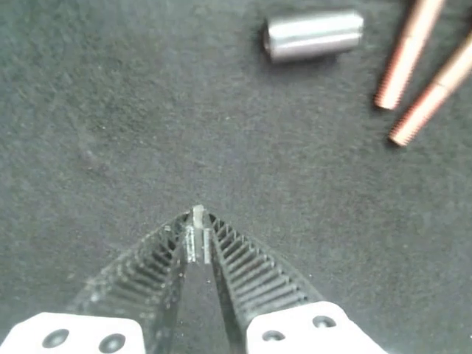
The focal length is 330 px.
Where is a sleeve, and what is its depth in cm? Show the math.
Location: (314, 33)
Edge pixels: (263, 42), (363, 28)
Span in the image = sqrt((363 - 263)^2 + (42 - 28)^2) = 101 px
Real span ≈ 3.8 cm
Depth = focal length * real span / span in the image = 330 * 3.8 / 101 = 12.4 cm
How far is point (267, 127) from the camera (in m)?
0.152
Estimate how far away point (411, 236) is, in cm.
17.5
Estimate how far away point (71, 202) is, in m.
0.156
